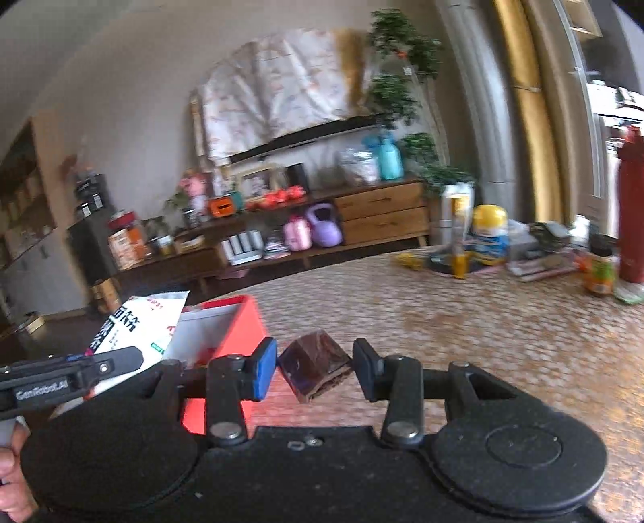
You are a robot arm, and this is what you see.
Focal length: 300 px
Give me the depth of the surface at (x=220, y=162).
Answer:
1.8 m
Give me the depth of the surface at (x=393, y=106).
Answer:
1.4 m
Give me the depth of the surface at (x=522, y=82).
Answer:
1.0 m
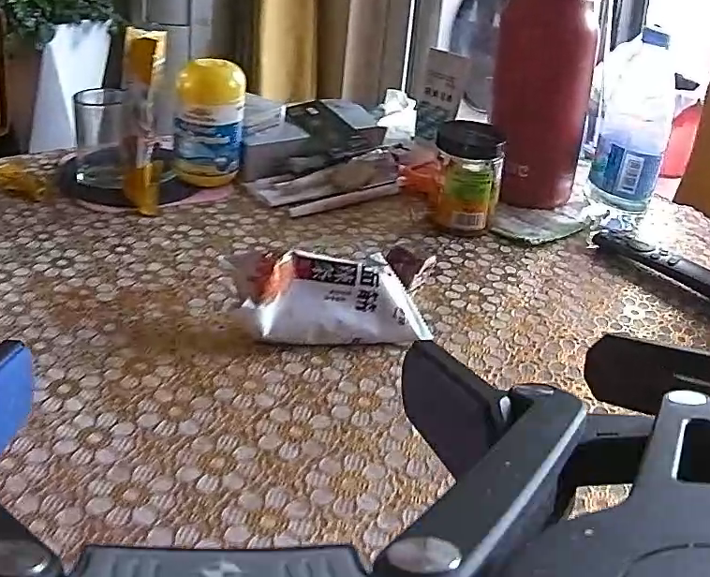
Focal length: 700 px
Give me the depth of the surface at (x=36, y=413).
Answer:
0.3 m
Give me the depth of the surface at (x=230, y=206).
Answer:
0.6 m
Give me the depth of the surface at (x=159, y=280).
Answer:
0.5 m
